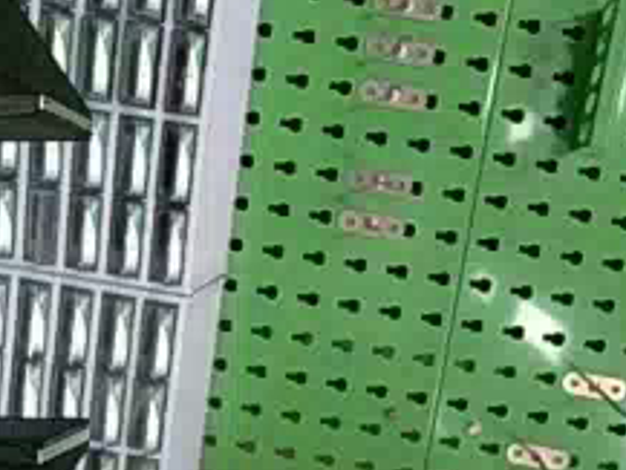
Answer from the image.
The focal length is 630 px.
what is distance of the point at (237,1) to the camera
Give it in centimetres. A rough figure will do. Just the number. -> 64
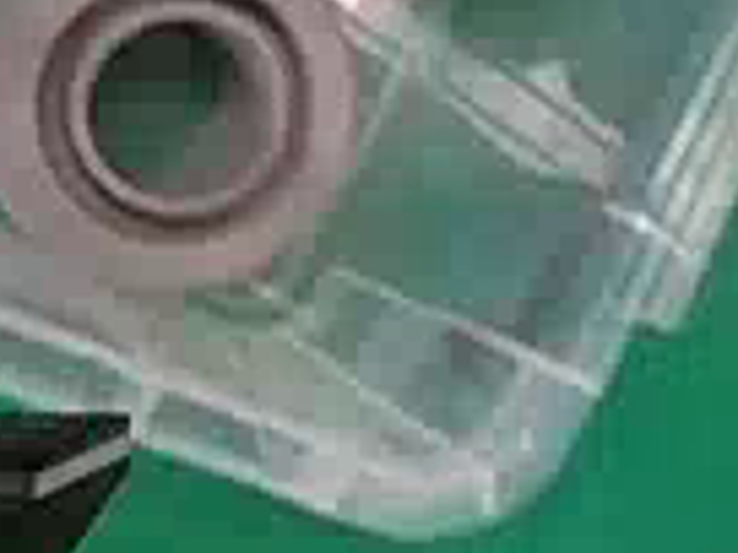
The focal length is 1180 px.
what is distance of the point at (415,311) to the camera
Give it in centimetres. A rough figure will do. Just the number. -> 36
